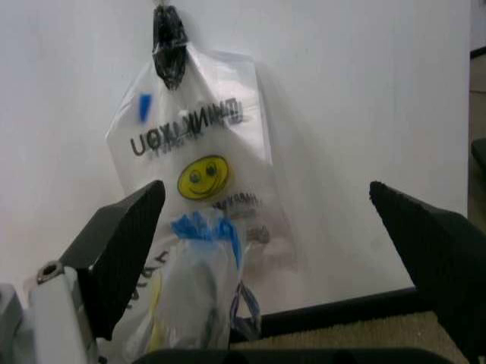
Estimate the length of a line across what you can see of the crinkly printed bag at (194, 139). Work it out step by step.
Actual size ≈ 30.8 cm
Edge pixels: (112, 157), (266, 125)
Size in the image = √((266 - 112)² + (157 - 125)²) = 157 px
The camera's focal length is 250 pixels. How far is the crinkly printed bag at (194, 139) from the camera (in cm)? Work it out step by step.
Distance = focal length · actual size / size in the image = 250 · 30.8 / 157 = 49.0 cm
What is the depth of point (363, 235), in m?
0.528
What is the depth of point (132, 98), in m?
0.489
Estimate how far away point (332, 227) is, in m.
0.533
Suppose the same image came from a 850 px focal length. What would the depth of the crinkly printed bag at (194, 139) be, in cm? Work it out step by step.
Distance = focal length · actual size / size in the image = 850 · 30.8 / 157 = 166.8 cm
